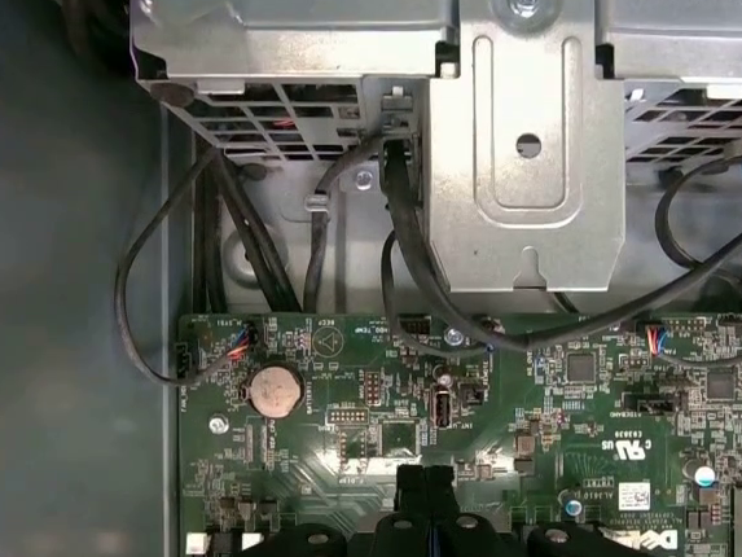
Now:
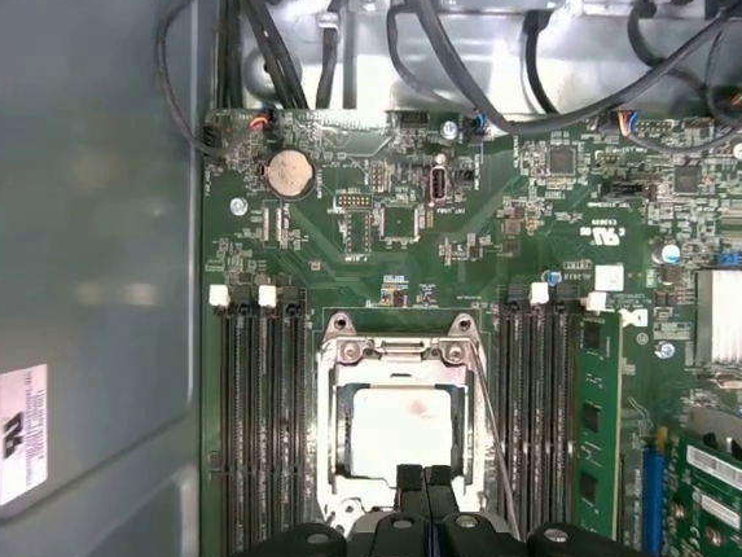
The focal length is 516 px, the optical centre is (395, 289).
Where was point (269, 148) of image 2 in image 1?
[252, 358]
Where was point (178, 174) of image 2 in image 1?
[147, 411]
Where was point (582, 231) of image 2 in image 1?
[603, 445]
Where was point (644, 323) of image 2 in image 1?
[673, 545]
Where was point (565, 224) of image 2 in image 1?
[584, 438]
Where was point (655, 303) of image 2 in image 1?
[686, 524]
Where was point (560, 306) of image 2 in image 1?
hidden
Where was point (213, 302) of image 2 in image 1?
[189, 551]
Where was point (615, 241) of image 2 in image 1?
[641, 455]
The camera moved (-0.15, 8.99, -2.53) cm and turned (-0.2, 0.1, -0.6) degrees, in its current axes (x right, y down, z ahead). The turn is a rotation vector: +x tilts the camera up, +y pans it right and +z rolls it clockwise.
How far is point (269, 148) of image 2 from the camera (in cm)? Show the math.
Match in image 1: (252, 358)
Lens distortion: small
With the camera's turn undone = (252, 358) rotated by (0.2, -0.1, 0.6) degrees = (250, 355)
Shift in y = 355 - 148 = 207 px
Pixels from centre = 355 - 289 = 66 px
Depth = (focal length * move down - pixels from centre * move ahead) / shift = (516 * 8.99 - 66 * (-2.53)) / 207 = (4638.84 - (-166.98)) / 207 = 4805.82 / 207 = 23.2 cm
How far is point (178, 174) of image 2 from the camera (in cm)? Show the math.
Match in image 1: (147, 411)
Lens distortion: small
With the camera's turn undone = (147, 411) rotated by (0.2, -0.1, 0.6) degrees = (145, 407)
Shift in y = 407 - 174 = 233 px
Pixels from centre = 407 - 289 = 118 px
Depth = (focal length * move down - pixels from centre * move ahead) / shift = (516 * 8.99 - 118 * (-2.53)) / 233 = (4638.84 - (-298.54)) / 233 = 4937.38 / 233 = 21.2 cm
